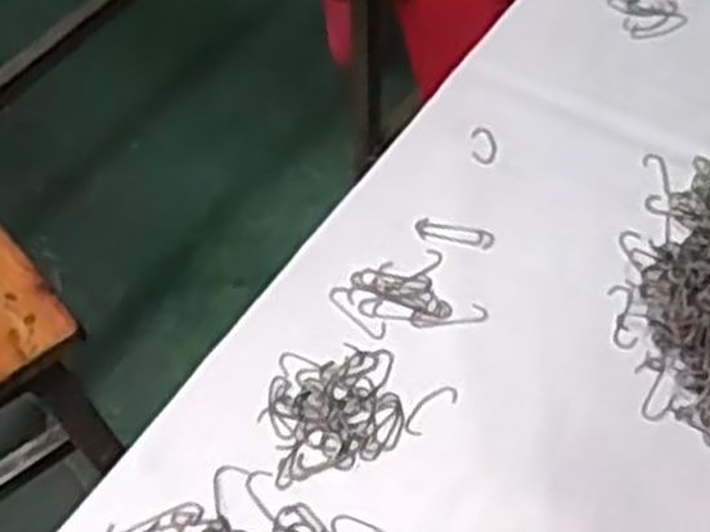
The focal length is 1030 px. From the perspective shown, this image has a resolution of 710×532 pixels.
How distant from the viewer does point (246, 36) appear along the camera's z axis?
6.347ft

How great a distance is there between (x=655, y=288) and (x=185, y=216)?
1172 millimetres

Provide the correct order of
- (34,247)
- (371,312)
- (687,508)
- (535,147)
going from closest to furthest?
(687,508), (371,312), (535,147), (34,247)

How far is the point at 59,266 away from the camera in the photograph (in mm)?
1577

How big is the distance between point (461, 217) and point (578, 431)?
0.151 meters

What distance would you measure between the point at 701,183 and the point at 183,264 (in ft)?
3.540

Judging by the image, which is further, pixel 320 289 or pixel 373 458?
pixel 320 289

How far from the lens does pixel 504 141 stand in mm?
625

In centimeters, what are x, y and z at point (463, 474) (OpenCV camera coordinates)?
(5.3, 10.2, 49.6)

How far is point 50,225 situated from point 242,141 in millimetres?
356

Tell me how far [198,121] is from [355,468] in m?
1.419

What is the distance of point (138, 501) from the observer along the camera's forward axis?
1.652 ft

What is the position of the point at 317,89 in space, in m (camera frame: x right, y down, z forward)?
(-0.067, -0.317, 1.874)

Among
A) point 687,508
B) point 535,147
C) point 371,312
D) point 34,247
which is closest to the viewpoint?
point 687,508

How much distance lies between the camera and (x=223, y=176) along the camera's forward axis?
170.6 cm

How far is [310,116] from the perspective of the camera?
6.078 ft

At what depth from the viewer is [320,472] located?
506mm

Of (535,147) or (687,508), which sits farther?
(535,147)

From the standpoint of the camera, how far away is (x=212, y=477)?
1.667ft

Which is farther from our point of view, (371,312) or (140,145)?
(140,145)

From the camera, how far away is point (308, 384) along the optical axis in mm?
535

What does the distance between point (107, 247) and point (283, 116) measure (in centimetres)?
42.7

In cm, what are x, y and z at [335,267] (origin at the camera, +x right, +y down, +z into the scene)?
(-1.1, 0.1, 57.9)
